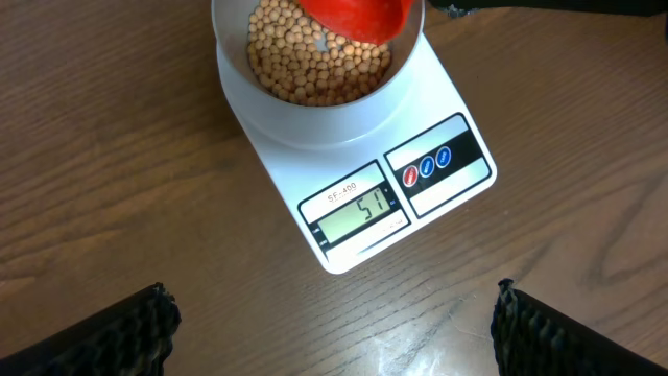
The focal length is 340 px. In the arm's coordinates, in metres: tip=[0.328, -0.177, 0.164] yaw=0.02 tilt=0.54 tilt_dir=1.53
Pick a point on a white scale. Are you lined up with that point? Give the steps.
White scale: at (367, 188)
Where the gripper would land: (325, 253)
Offset right in the image ≈ 0.030 m
Offset up in the image ≈ 0.048 m
Image right, in the arm's axes = (cos(yaw), sin(yaw)) = (cos(0.02), sin(0.02)) = (1.000, 0.020)
Image up, in the arm's axes = (-sin(yaw), cos(yaw)) = (-0.020, 1.000)
Move = offset right × image right + offset up × image up = 0.030 × (1.000, 0.020) + 0.048 × (-0.020, 1.000) = (0.029, 0.049) m
Target = tip + move = (0.328, -0.177) + (0.029, 0.049) = (0.357, -0.128) m
Length of the move = √(0.029² + 0.049²) = 0.057 m
Lined up (within 0.02 m)? 0.057 ≥ 0.02, so no
